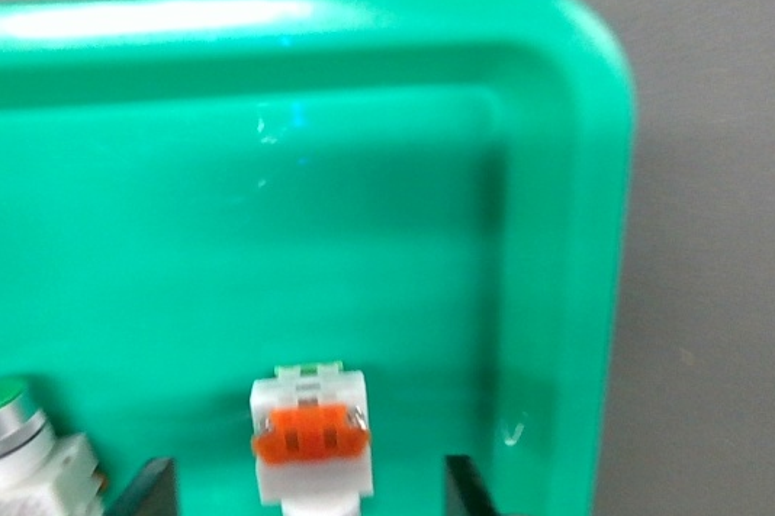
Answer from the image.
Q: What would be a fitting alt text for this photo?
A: Two small white parts, one with an orange piece, lie in a green tray on a grey surface.
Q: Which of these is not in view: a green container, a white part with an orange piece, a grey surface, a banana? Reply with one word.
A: Banana
Q: Give the depth of the green tray at (138, 21) relative to the camera. (in cm)
A: The scene depth at the green tray at (138, 21) is 13.4 cm.
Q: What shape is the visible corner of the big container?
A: The corner is rounded.
Q: What would it take, sideways and vertically, for the arm to point at the green tray at (138, 21), in cm?
A: Pointing the fingers straight at the green tray at (138, 21) calls for a shift of 4.0 cm left and 12.9 cm up.
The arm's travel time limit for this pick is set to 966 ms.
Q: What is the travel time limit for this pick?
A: 966 ms
